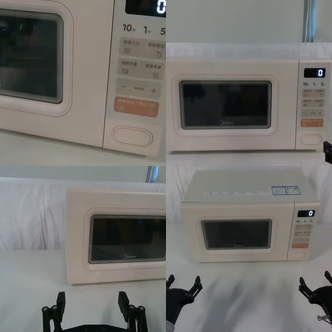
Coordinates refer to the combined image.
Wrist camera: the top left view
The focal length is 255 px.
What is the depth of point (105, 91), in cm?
34.1
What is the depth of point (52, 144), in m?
0.394
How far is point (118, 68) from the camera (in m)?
0.325
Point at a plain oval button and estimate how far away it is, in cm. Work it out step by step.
Location: (131, 135)
Edges: (111, 133), (152, 139)
Span in the image = sqrt((152 - 111)^2 + (139 - 133)^2) = 41 px
True span ≈ 5.7 cm
Depth = focal length * true span / span in the image = 255 * 5.7 / 41 = 35.5 cm
